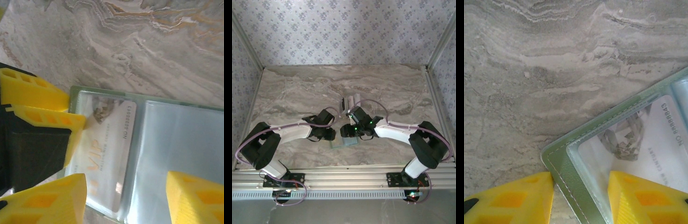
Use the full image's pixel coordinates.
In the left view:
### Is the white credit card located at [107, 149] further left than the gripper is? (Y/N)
Y

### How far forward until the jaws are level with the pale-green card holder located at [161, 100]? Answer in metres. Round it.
around 0.05 metres

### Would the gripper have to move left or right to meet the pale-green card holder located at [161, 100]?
right

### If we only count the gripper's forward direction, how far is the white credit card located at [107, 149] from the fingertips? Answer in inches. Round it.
around 2 inches

